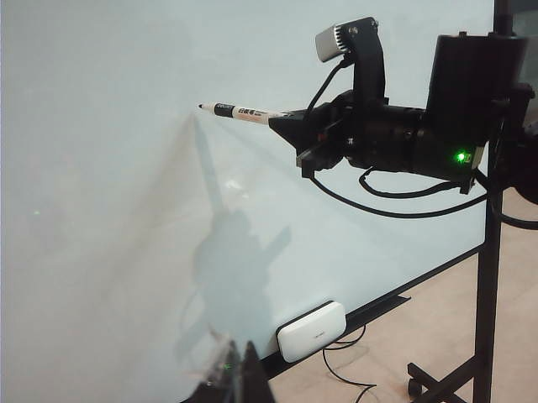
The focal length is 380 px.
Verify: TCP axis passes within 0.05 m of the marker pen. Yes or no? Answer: no
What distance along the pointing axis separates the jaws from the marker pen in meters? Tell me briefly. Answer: About 0.407 m.
